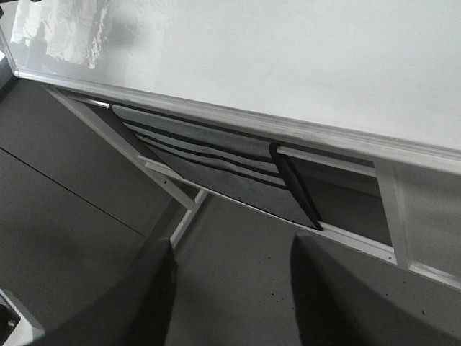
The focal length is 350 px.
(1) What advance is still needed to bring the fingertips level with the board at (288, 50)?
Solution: 22.4 centimeters.
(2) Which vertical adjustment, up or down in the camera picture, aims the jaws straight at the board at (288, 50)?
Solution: Up.
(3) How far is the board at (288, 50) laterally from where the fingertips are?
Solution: Right by 5.0 centimeters.
